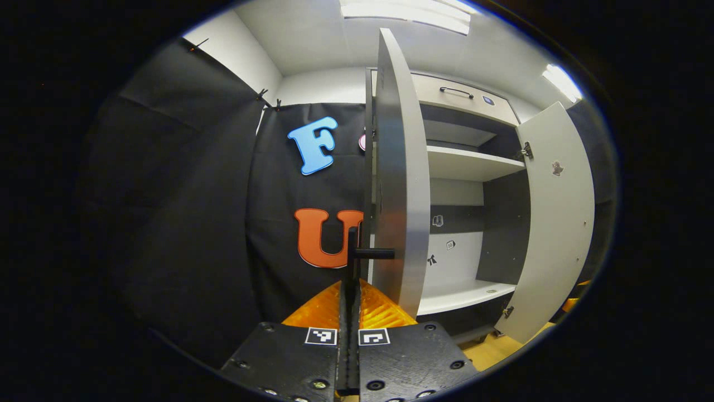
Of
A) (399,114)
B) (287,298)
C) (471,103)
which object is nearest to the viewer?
(399,114)

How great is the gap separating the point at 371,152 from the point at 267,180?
57.8 centimetres

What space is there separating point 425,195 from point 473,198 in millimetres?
593

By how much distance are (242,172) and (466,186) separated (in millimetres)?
890

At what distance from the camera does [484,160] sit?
0.338m

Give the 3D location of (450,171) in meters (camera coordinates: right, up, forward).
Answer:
(0.276, 0.107, 0.464)

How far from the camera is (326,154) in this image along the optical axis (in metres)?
0.766

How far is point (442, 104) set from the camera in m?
0.334

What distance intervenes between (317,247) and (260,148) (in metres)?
0.584

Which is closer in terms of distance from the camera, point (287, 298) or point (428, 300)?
point (428, 300)

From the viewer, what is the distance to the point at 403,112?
13.5 cm

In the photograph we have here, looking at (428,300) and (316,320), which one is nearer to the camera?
(316,320)

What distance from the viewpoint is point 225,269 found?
48.7cm

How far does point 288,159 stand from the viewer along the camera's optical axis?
760 millimetres

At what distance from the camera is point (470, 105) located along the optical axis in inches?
12.97

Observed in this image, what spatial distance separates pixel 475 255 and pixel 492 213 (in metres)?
0.200

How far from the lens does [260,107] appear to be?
693mm

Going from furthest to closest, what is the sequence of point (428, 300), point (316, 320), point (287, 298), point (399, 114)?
point (287, 298) > point (428, 300) > point (399, 114) > point (316, 320)

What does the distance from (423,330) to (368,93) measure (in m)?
0.453

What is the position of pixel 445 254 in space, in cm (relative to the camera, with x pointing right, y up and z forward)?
(32.8, -21.2, 57.0)

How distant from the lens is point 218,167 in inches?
19.61

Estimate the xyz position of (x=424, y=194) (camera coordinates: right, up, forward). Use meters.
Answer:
(0.051, 0.008, 0.128)

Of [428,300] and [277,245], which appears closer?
[428,300]
